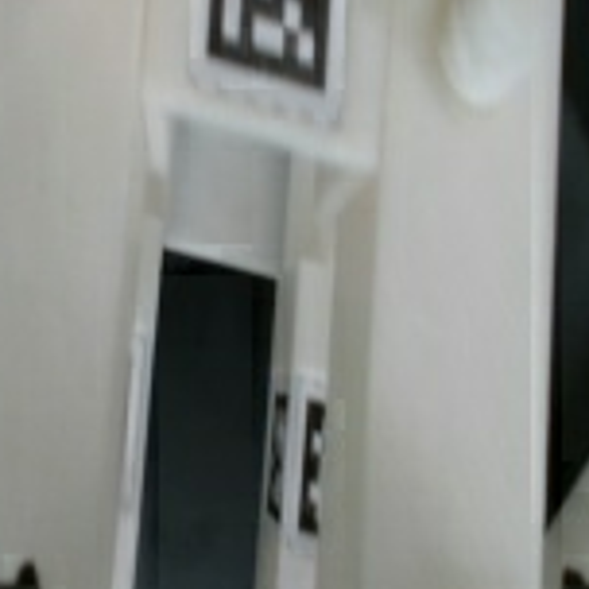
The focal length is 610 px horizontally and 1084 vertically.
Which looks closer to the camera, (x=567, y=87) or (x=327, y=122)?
(x=327, y=122)

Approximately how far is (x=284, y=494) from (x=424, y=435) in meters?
0.074

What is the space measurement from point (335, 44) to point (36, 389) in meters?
0.057

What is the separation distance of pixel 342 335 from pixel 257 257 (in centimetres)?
8.8

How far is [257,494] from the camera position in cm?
22.1

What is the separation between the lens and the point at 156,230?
6.56 inches

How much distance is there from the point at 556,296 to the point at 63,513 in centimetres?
18.5

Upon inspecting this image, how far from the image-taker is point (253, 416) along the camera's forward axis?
0.217 meters

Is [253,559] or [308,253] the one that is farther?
[253,559]

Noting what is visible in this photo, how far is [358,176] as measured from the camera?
10.8 cm

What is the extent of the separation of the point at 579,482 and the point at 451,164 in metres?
0.161

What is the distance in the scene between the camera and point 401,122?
103 mm

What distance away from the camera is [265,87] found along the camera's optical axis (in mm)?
100

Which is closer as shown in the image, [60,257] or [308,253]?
[60,257]

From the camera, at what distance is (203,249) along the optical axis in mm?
198

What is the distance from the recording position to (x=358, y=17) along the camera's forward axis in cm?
10.2

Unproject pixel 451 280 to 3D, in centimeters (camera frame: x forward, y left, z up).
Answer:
(10.3, -2.6, 0.1)

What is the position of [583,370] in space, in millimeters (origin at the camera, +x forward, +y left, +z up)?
(230, -104, -15)

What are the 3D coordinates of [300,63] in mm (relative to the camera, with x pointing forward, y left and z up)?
(101, -1, 21)

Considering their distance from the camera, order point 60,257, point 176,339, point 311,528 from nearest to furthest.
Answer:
1. point 60,257
2. point 311,528
3. point 176,339

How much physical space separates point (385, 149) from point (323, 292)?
0.228 ft

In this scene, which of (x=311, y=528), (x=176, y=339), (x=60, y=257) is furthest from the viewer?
(x=176, y=339)

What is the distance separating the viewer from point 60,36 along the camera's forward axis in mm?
94
